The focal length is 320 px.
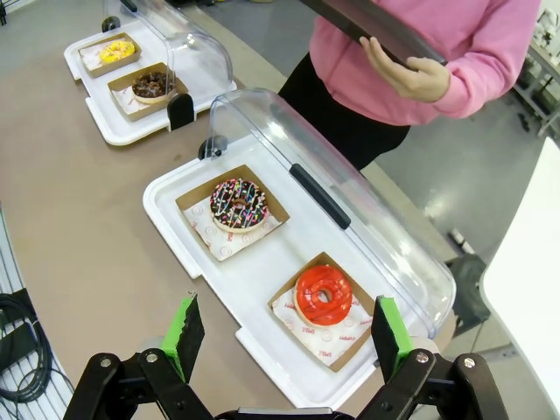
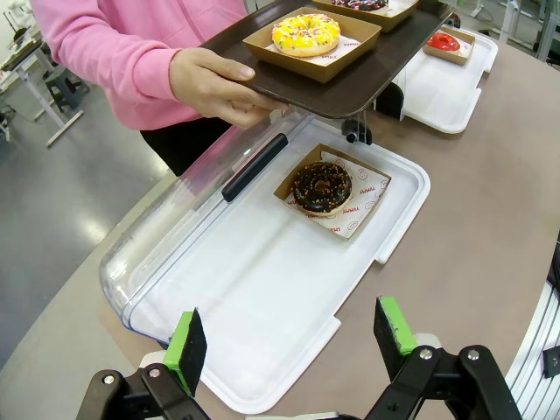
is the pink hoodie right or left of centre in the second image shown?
left
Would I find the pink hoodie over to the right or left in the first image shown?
right
